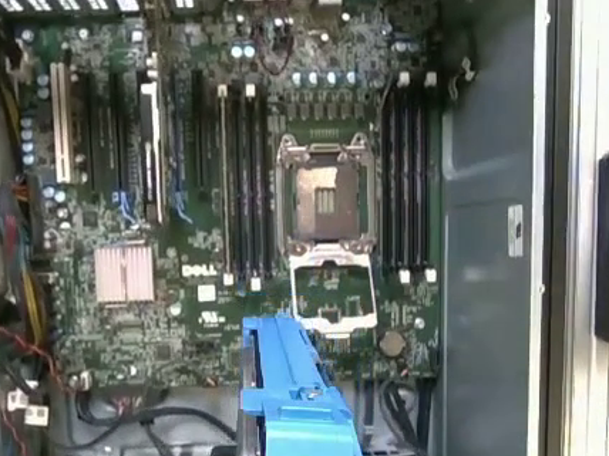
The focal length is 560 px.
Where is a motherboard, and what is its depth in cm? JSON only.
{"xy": [232, 159], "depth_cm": 42.1}
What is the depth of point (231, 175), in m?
0.42
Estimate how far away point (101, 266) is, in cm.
42.4
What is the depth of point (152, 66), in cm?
35.9
